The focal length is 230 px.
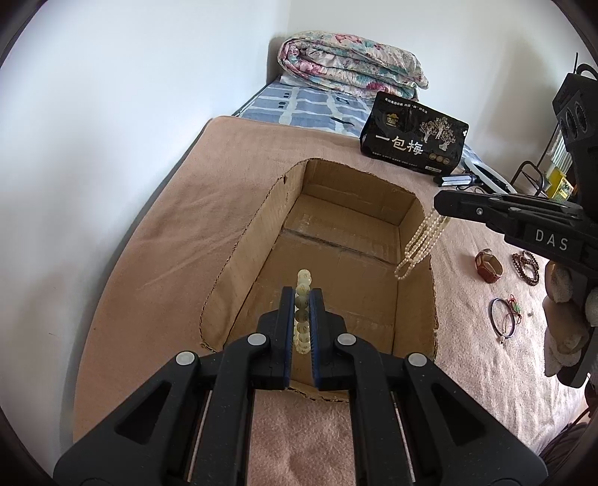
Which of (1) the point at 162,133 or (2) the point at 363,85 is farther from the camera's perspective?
(2) the point at 363,85

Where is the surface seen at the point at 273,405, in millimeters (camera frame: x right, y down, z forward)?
(-23, 145, 156)

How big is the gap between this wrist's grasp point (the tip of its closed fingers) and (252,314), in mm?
95

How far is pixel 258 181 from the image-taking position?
0.35m

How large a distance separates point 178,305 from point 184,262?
52mm

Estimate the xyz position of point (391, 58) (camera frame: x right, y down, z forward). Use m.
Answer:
(0.418, -0.811, 0.760)

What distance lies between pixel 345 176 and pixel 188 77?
33.4cm

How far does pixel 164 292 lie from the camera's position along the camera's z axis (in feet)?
0.67

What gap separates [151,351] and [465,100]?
6.866ft

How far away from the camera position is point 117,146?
20.1 cm

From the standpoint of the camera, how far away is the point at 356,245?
0.28 meters

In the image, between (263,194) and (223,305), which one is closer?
(223,305)

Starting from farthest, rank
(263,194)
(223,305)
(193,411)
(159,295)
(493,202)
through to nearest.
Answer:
(263,194), (159,295), (223,305), (493,202), (193,411)

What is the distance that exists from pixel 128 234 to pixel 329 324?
12.08 inches

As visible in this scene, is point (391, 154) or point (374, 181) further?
point (391, 154)

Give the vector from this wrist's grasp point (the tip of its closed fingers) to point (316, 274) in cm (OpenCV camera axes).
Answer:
(1.8, 0.7, 11.6)

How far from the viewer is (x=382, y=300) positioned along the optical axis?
0.23 m

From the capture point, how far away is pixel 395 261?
0.890 ft

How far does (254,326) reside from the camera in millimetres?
196

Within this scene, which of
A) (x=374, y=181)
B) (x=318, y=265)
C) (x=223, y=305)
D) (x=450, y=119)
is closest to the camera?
(x=223, y=305)

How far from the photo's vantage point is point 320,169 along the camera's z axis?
0.30 m

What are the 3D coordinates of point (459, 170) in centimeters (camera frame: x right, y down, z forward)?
(46.7, -18.9, 53.4)

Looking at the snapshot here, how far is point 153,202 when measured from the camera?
0.998 ft

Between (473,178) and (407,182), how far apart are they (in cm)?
27.9

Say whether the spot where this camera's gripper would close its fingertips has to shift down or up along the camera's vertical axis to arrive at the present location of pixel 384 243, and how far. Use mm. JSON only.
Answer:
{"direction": "up", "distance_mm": 25}

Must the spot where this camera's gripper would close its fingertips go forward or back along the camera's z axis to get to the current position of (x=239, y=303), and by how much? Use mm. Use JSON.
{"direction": "forward", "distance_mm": 70}

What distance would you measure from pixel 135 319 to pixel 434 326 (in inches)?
10.94
